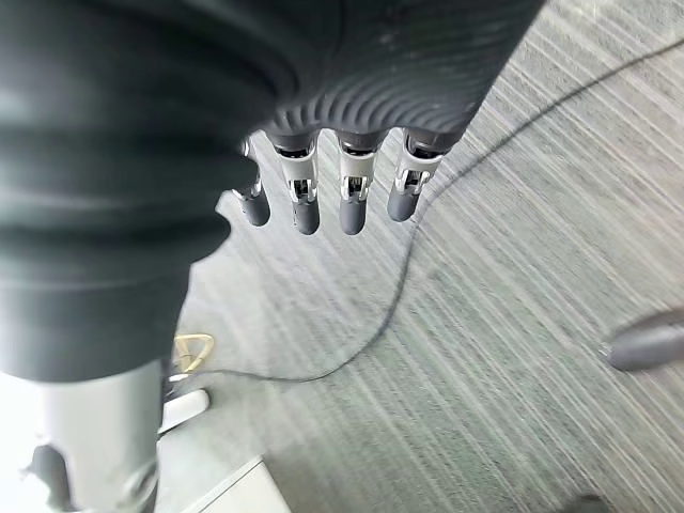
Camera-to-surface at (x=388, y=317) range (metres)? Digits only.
0.654
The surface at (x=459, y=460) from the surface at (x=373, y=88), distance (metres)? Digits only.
0.682
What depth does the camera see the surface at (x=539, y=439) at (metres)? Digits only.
0.553
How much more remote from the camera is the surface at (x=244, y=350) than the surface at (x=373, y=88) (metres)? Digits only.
0.723
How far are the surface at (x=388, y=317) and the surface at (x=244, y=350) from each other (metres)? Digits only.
0.359
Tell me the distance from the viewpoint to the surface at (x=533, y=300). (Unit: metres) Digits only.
0.557
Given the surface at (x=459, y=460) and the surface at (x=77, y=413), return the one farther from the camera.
surface at (x=459, y=460)
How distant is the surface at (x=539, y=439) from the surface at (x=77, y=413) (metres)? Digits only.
0.678
